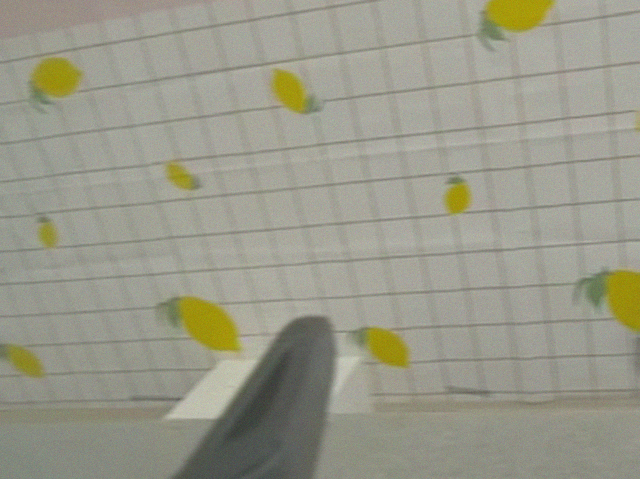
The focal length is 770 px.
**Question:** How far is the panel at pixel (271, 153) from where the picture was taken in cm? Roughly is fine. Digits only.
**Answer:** 96

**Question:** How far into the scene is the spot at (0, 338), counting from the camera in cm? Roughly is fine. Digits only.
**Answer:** 125

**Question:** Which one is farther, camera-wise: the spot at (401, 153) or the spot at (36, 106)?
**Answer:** spot at (36, 106)

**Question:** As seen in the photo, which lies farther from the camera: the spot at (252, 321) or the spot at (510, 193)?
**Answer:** spot at (252, 321)

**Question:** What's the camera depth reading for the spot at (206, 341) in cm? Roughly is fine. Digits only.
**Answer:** 111

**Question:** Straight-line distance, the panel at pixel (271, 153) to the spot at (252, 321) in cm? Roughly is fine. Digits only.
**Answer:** 24

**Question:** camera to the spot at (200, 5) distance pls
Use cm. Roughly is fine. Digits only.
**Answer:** 93

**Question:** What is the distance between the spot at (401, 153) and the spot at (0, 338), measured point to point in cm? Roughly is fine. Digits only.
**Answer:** 71

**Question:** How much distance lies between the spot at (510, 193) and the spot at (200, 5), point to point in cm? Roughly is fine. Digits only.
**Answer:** 42

